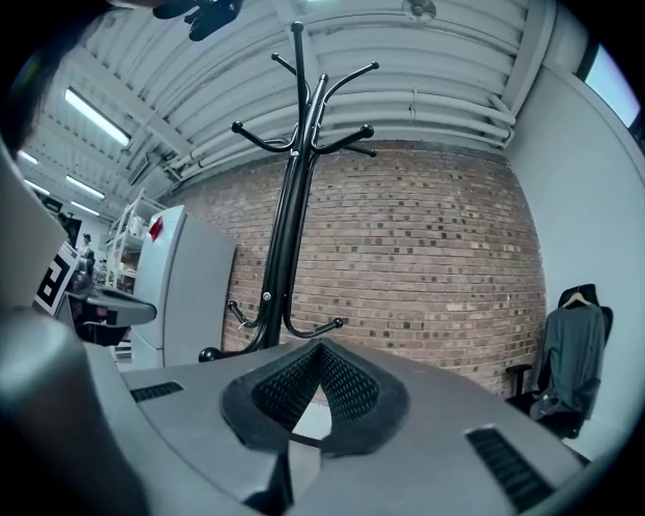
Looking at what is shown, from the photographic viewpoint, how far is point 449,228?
0.881 m

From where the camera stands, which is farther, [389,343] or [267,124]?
[267,124]

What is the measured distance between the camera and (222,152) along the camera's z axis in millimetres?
1347

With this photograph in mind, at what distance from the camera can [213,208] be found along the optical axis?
1.466 m

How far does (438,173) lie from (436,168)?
5.8cm

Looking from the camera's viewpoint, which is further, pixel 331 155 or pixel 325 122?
pixel 331 155

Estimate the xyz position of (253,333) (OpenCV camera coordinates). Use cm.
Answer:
(-51.0, 55.1, 103.1)

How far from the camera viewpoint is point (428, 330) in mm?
779

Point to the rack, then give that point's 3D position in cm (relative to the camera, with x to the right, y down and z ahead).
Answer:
[285, 250], at (-5.7, -1.2, 23.6)

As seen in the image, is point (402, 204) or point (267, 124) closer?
point (402, 204)

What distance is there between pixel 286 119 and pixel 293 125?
0.298 ft

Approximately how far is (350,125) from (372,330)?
1582 mm

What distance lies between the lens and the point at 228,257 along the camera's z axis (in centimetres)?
110.4

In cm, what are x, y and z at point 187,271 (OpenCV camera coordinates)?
(-81.7, 8.5, 77.8)

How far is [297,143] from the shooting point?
0.253m

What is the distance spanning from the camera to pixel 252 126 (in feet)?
3.569

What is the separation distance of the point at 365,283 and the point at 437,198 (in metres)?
0.824

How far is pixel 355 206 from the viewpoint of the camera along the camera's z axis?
3.543ft
